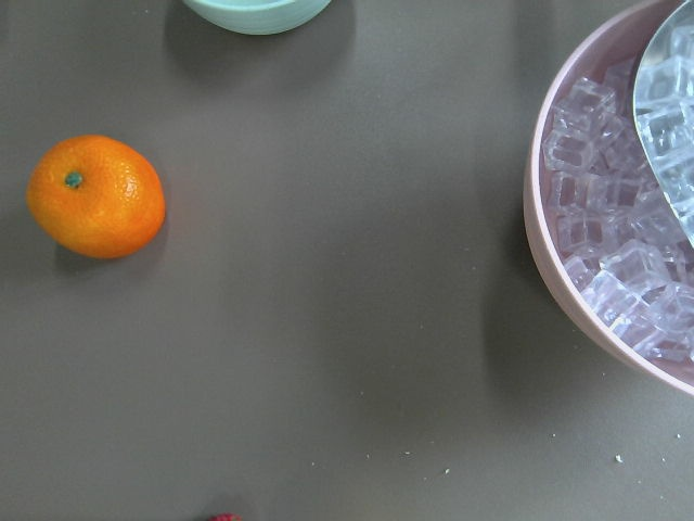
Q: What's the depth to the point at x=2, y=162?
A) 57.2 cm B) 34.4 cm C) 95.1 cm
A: B
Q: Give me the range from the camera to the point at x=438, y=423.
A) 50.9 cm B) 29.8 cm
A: B
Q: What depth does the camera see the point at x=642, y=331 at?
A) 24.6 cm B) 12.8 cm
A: A
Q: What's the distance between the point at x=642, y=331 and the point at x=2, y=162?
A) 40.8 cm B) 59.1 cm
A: A
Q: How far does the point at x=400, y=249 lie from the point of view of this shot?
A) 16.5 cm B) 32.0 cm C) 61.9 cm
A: B
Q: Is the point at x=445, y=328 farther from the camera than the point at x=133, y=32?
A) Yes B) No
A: B
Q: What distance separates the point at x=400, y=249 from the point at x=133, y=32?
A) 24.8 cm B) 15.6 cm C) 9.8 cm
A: A
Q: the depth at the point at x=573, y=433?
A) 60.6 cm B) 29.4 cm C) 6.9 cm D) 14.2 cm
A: B
